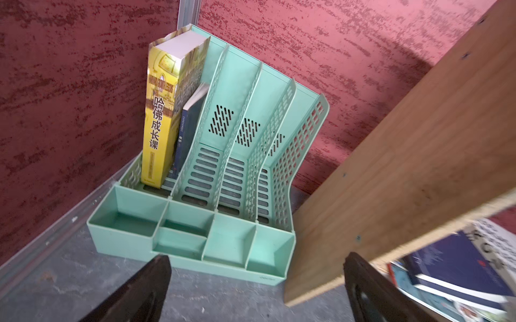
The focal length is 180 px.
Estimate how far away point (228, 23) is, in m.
0.409
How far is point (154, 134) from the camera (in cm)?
30.5
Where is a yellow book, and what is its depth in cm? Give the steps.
Location: (159, 125)
Edge pixels: (152, 186), (182, 27)
Span in pixels = sqrt((182 - 152)^2 + (186 - 27)^2) = 162 px
Real span: about 29.1 cm
Depth = focal length * real span / span in pixels = 180 * 29.1 / 162 = 32.3 cm
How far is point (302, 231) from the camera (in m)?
0.405
